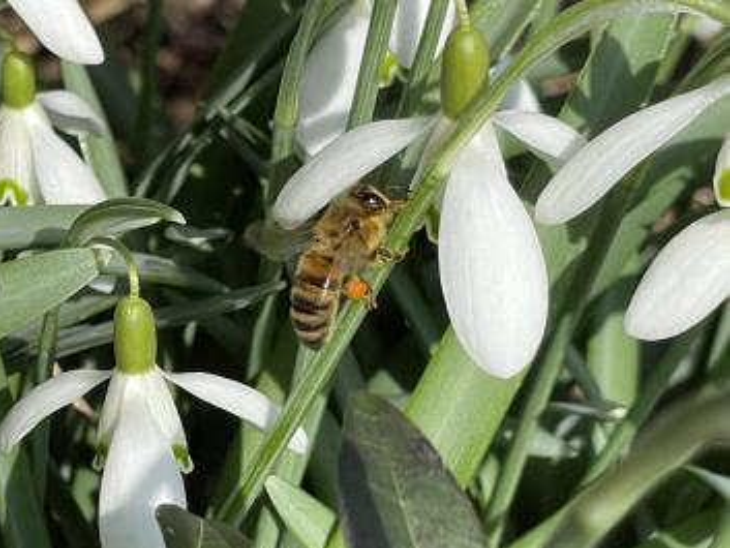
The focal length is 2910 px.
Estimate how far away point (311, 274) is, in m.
0.231
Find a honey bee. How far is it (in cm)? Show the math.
Position in the image: (338, 261)
Edges: (300, 340), (373, 187)
Size in pixels = sqrt((373 - 300)^2 + (340 - 187)^2) = 170 px
Actual size ≈ 1.3 cm
Distance = focal length * actual size / size in pixels = 2910 * 1.3 / 170 = 22.3 cm
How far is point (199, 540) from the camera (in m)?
0.214
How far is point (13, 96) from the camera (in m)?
0.264
